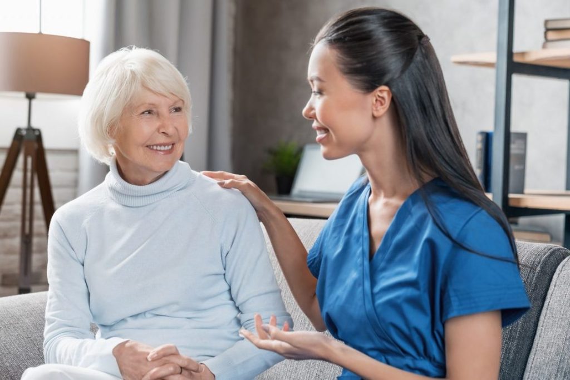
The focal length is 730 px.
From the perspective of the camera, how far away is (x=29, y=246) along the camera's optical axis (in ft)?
9.39

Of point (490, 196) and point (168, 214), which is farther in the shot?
point (490, 196)

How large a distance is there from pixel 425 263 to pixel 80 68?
204 cm

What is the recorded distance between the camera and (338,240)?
1.34 m

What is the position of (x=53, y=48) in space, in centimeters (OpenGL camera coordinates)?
(-86, 53, -272)

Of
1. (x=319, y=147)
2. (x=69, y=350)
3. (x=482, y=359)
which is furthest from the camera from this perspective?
(x=319, y=147)

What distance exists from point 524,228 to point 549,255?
1.61 meters

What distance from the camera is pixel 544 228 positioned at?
293 centimetres

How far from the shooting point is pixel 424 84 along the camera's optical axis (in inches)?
44.8

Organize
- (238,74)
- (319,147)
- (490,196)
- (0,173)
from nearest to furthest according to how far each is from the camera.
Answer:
(490,196) → (0,173) → (319,147) → (238,74)

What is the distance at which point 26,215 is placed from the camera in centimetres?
334

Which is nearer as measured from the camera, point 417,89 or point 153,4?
point 417,89

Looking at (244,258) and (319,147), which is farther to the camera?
(319,147)

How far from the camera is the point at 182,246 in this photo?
150 centimetres

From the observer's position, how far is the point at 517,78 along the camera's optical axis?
3.03m

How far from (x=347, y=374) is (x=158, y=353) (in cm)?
34

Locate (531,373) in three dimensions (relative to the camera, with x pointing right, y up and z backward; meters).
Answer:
(0.45, -0.34, -1.35)

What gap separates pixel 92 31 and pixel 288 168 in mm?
1161

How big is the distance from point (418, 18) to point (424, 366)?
8.33ft

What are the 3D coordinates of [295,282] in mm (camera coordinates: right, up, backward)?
(22, -188, -1487)

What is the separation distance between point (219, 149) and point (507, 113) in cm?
198

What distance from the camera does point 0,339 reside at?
5.59 ft

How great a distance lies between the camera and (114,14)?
3.45 meters
